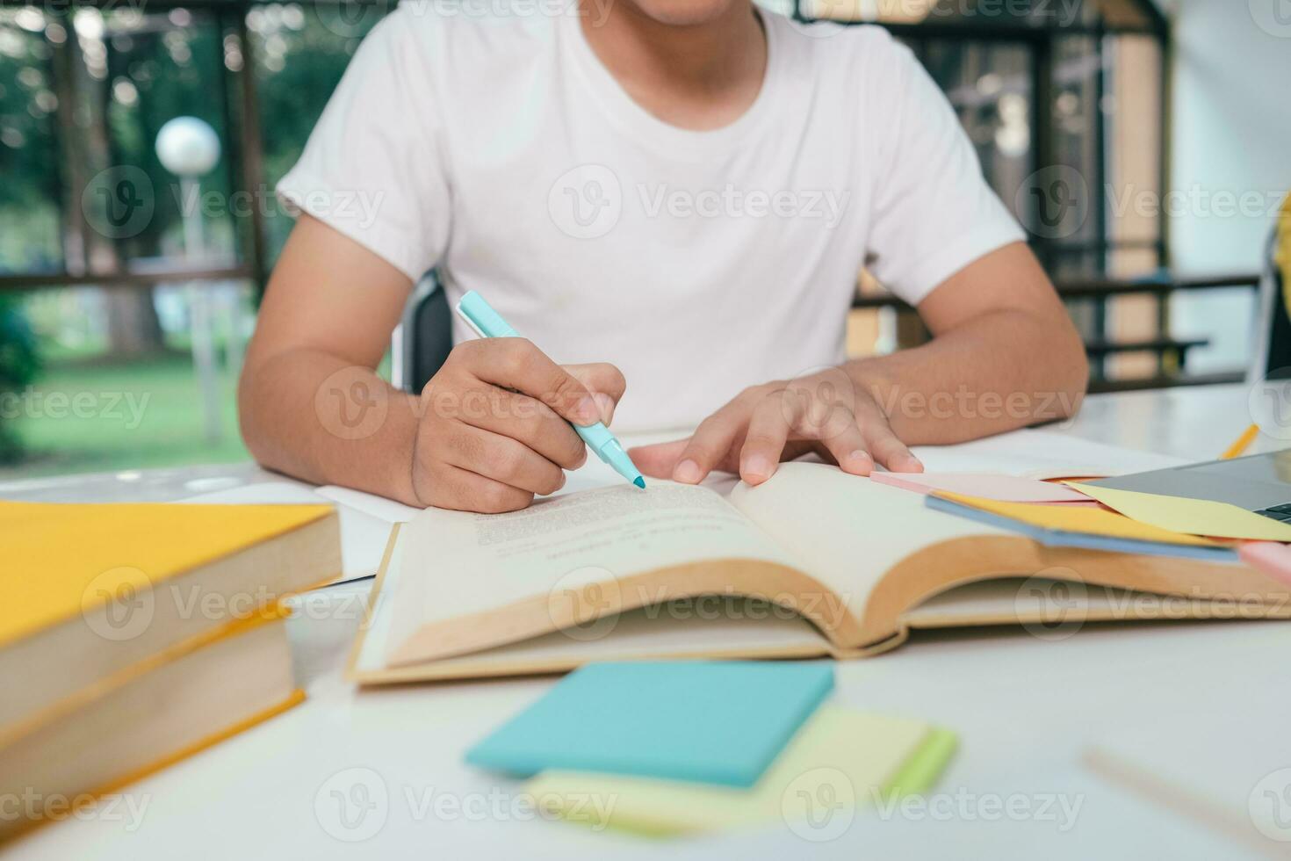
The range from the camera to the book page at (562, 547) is 40.1 cm.
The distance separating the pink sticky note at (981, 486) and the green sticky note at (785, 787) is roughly 18.1 cm.
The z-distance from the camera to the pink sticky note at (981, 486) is 45.5 cm.
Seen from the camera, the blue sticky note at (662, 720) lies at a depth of 32.0 cm.
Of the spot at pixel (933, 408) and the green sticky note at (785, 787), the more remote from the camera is the spot at pixel (933, 408).
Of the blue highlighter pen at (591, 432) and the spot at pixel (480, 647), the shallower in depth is the spot at pixel (480, 647).
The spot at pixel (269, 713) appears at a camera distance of 35.6 cm.
